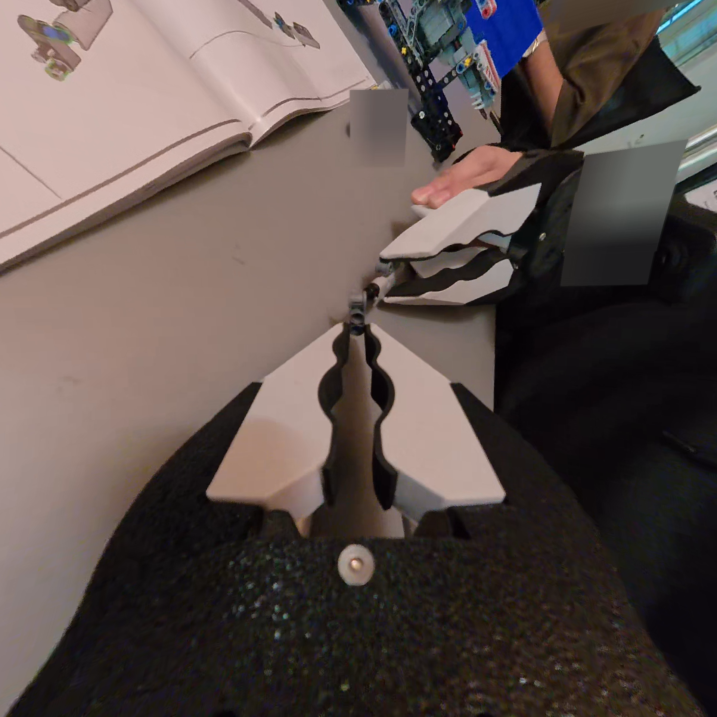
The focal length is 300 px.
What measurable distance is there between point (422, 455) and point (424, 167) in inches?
11.99

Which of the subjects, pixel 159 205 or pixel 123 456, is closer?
pixel 123 456

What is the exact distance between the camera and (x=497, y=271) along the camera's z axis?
0.201 meters

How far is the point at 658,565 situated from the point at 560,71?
1.209 m

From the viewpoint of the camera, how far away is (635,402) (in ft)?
0.710

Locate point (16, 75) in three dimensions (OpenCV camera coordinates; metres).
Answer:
(-0.104, -0.086, 0.091)

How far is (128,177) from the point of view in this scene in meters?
0.105

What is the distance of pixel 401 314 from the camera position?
205mm

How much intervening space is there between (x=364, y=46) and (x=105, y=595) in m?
0.393

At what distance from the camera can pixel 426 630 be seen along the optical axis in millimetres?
43

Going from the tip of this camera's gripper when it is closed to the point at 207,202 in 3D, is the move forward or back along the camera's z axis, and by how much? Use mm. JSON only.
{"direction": "back", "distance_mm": 20}

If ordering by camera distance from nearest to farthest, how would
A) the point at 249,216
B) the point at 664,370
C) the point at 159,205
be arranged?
the point at 159,205 < the point at 249,216 < the point at 664,370

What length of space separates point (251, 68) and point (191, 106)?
0.178 ft

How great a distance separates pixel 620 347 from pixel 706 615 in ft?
0.567

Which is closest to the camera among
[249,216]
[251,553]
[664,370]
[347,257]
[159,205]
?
[251,553]

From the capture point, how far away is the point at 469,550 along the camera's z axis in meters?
0.052

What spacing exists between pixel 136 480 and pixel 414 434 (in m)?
0.086

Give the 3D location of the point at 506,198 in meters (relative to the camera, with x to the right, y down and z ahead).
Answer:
(0.082, -0.088, 0.166)

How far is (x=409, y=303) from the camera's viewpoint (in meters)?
0.186

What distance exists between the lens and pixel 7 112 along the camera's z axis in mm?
89

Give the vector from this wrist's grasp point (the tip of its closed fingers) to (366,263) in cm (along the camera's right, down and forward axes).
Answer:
(0.5, -4.7, 4.1)

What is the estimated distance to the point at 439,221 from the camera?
16.2 centimetres

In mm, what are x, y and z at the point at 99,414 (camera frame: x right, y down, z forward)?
(-78, 17, 91)

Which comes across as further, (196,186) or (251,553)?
(196,186)

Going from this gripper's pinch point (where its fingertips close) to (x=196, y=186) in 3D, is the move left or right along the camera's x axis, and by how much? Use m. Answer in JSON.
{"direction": "left", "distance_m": 0.071}

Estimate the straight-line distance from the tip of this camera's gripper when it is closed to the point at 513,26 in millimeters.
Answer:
658

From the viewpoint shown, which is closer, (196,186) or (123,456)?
(123,456)
